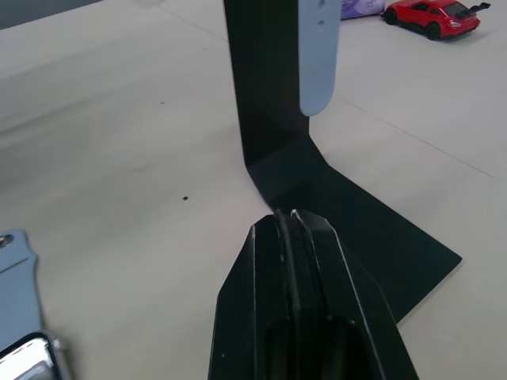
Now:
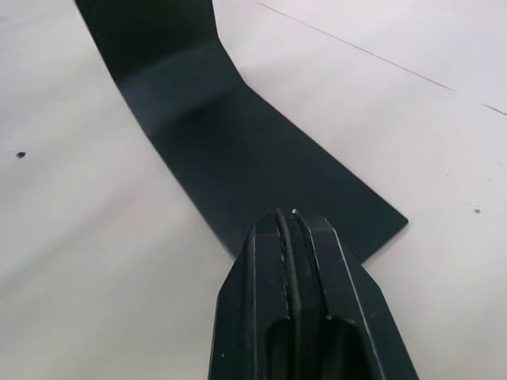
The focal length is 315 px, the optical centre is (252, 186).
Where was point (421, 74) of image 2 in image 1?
[469, 161]
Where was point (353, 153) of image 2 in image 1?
[416, 215]
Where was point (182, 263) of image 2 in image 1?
hidden
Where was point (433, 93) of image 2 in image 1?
[479, 176]
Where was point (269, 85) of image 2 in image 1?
[353, 163]
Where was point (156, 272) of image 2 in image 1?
hidden
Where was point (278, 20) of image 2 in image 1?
[358, 116]
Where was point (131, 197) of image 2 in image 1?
hidden
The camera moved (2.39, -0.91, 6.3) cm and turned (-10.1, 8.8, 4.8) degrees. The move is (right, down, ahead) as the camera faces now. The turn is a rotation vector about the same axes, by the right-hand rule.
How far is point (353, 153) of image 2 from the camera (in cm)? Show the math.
In image 1: (416, 215)
Lens distortion: small
Without the rotation = (416, 215) rotated by (10.1, -8.8, -4.8) degrees = (358, 148)
Disparity in x = 358 − 353 = 5 px, too small to triangulate
Depth ≈ 12.4 cm
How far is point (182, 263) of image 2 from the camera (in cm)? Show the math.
In image 1: hidden, so can't triangulate
Depth ≈ 9.9 cm
